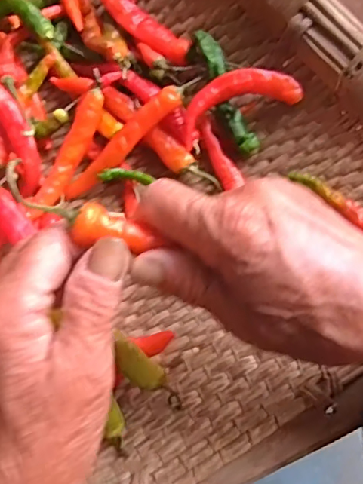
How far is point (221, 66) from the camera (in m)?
0.33
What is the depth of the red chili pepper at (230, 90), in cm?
33.2
